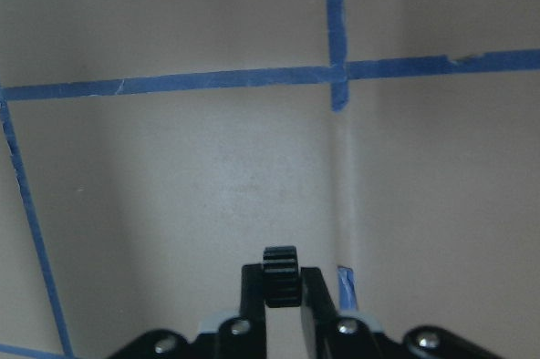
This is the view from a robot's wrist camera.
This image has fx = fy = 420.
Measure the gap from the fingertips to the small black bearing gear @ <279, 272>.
2.1 cm
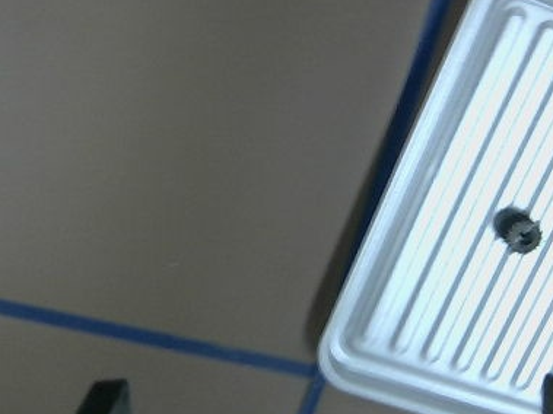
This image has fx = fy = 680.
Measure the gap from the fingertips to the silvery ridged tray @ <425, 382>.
26.2 cm
